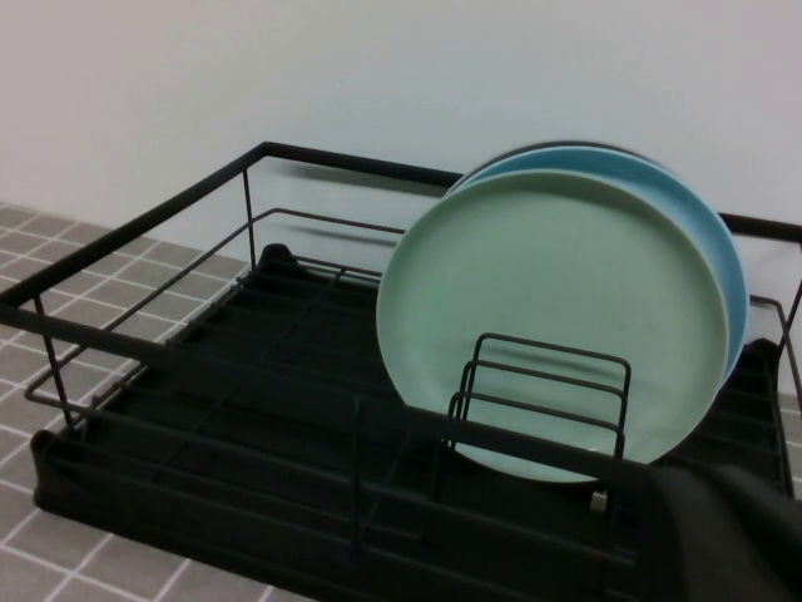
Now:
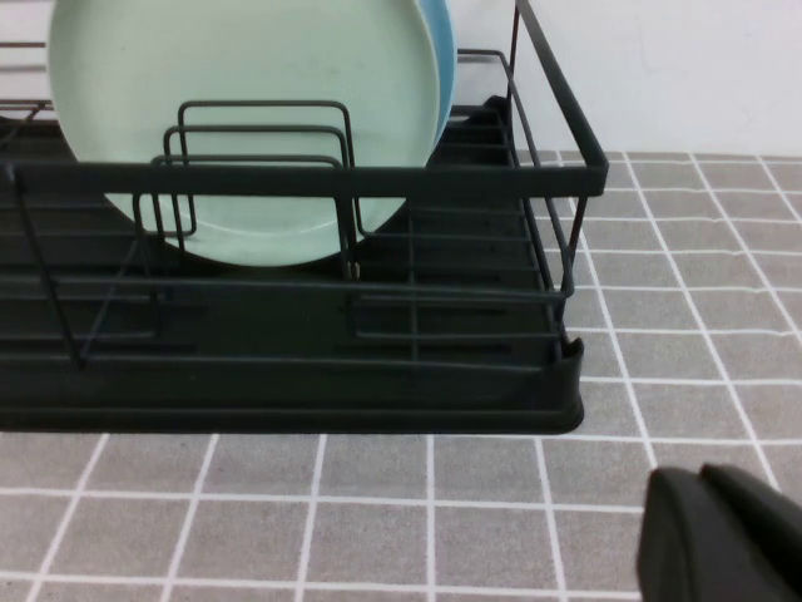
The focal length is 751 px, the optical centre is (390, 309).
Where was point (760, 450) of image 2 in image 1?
out of view
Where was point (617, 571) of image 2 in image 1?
out of view
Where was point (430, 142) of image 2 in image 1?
[707, 403]
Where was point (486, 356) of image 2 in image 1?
out of view
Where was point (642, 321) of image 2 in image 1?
out of view
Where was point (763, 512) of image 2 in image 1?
on the gripper
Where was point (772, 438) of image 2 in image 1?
out of view
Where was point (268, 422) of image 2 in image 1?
out of view
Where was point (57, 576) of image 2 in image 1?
out of view
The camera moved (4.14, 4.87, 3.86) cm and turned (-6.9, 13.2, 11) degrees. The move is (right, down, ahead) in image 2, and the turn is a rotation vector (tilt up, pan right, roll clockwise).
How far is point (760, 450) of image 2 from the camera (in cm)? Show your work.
Match in image 1: out of view, so can't triangulate
Depth: about 27.1 cm
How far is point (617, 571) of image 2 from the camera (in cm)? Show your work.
Match in image 1: out of view, so can't triangulate
Depth: about 23.4 cm
